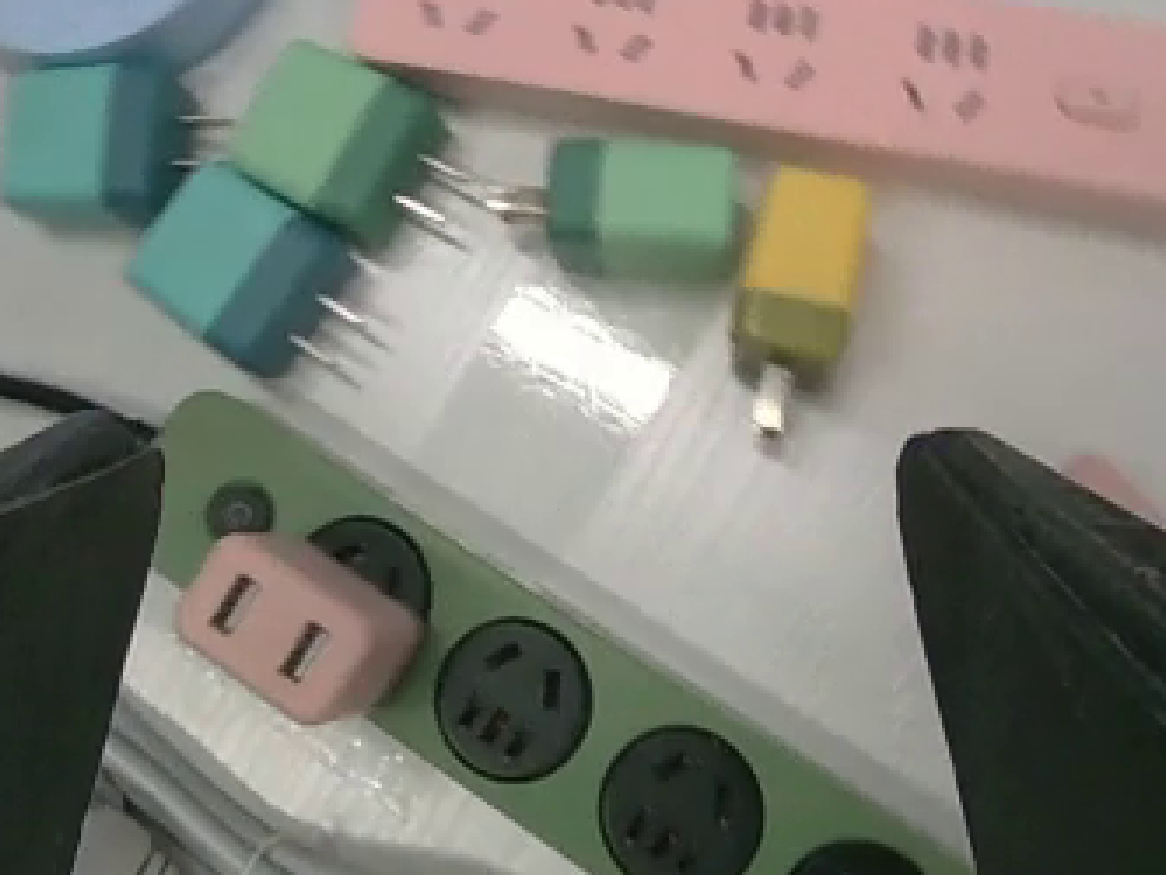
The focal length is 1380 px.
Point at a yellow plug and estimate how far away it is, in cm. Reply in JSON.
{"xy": [810, 236], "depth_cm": 31.9}
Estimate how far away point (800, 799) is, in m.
0.301
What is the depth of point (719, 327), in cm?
35.8
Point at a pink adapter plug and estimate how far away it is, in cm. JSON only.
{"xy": [271, 610], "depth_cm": 27.9}
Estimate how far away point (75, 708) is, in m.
0.128
